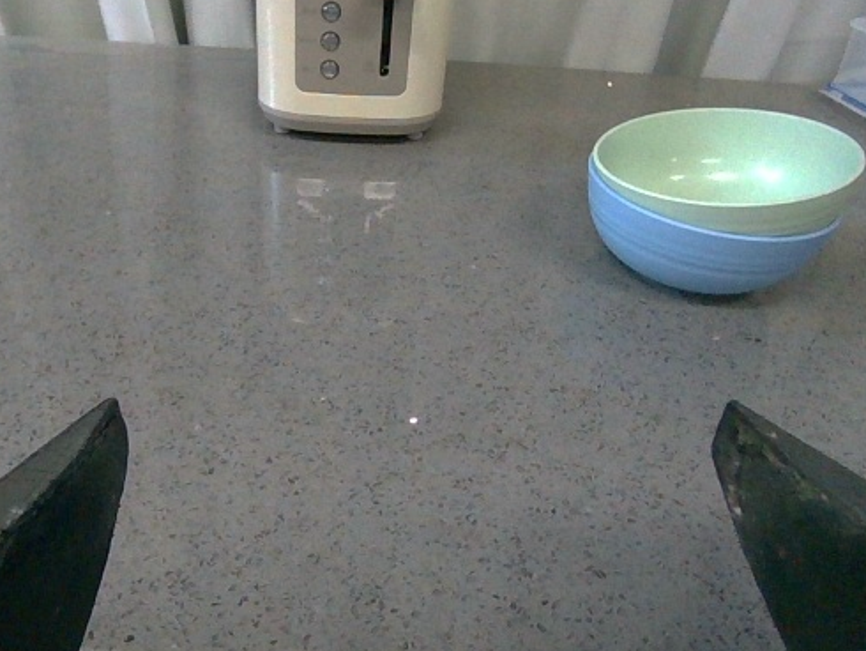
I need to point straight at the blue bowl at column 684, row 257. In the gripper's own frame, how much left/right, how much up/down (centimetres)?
Right by 16.8cm / down by 10.5cm.
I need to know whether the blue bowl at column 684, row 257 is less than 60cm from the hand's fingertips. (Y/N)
Y
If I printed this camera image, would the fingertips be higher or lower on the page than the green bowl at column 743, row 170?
Lower.
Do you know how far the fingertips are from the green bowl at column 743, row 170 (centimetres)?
42.1cm.
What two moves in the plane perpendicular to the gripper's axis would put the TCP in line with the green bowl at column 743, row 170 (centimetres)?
Right by 23.9cm / down by 9.2cm.
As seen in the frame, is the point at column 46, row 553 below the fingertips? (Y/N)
Y.
